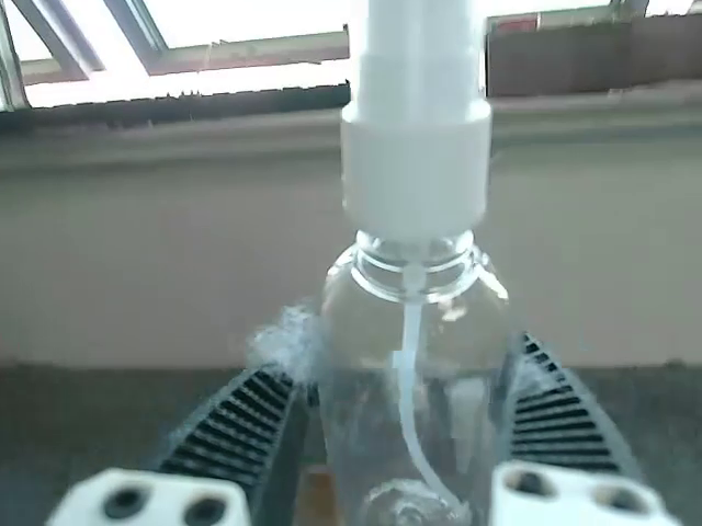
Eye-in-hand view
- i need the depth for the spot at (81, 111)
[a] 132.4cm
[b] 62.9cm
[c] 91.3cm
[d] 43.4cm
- [d]
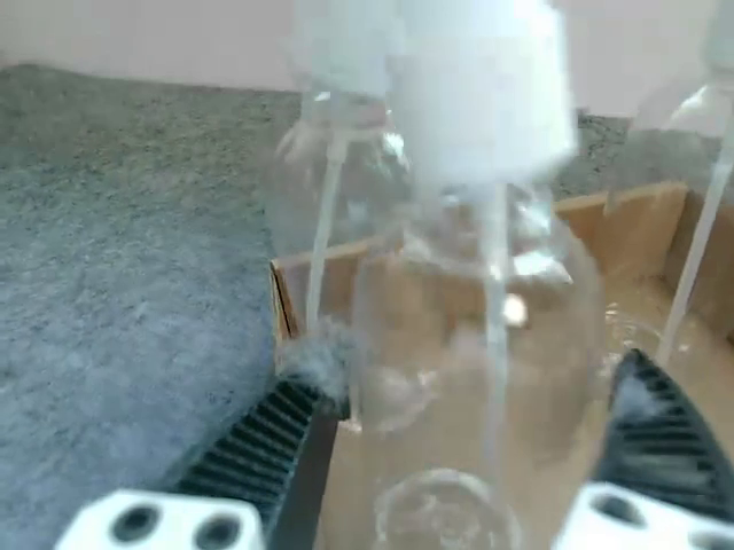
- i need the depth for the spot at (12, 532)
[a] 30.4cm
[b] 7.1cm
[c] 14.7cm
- [c]
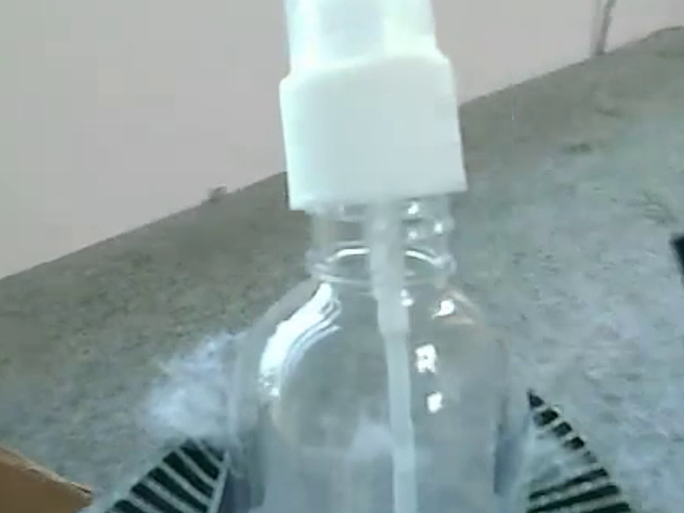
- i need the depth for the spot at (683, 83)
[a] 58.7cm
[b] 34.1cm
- [a]
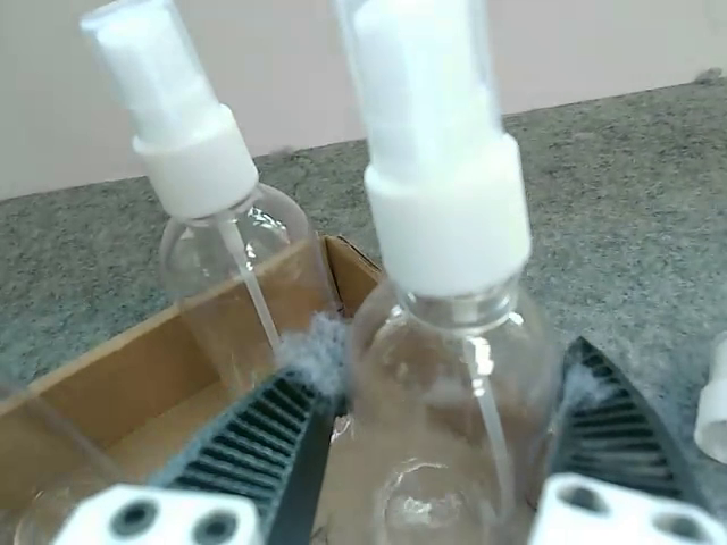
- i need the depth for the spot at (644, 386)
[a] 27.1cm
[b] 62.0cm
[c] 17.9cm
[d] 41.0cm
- [c]
